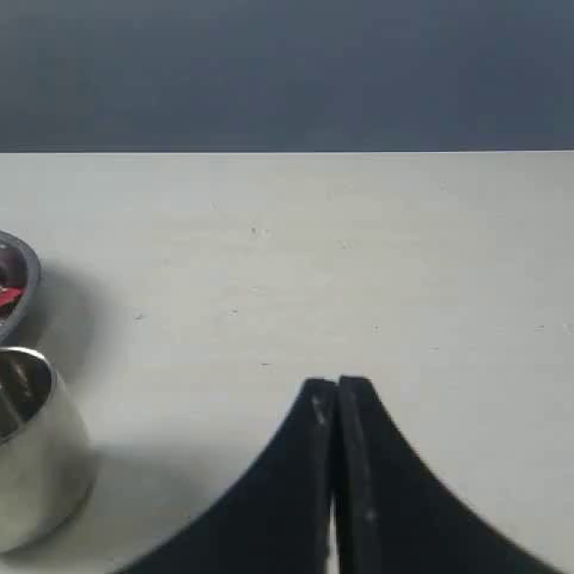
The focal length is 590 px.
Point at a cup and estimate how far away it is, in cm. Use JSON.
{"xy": [14, 460], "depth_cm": 24.8}
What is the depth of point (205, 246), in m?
0.497
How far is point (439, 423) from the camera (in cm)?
33.8
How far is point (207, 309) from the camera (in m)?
0.426
